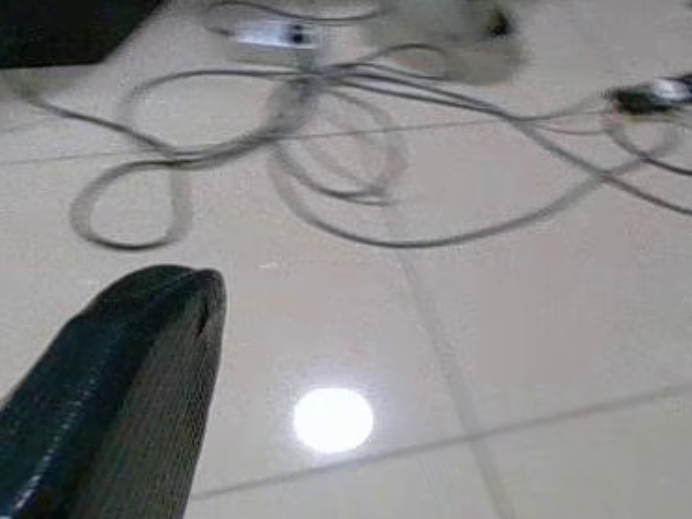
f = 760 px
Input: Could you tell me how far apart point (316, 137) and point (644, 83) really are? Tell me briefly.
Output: Roughly 23.7 inches.
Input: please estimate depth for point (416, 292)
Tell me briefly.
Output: That's 38.3 inches.
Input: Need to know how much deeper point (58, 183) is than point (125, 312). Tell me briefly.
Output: 38.2 inches, approximately.
